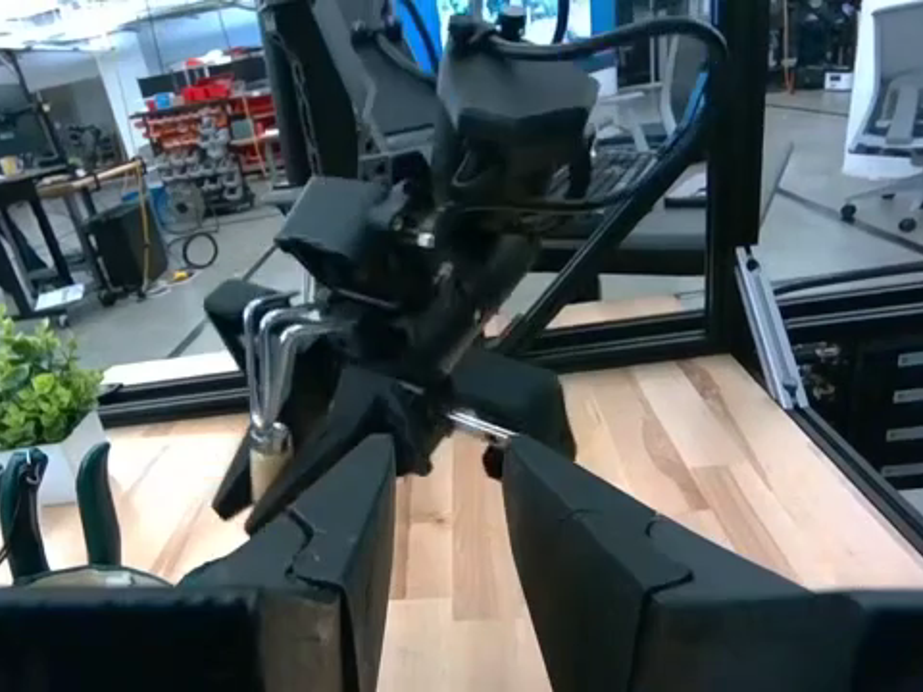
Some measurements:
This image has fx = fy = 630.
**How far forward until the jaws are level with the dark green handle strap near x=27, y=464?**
5 inches

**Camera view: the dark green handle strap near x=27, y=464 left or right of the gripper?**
Left

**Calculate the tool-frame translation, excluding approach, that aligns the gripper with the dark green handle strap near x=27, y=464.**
Left 6 inches, then down 3 inches

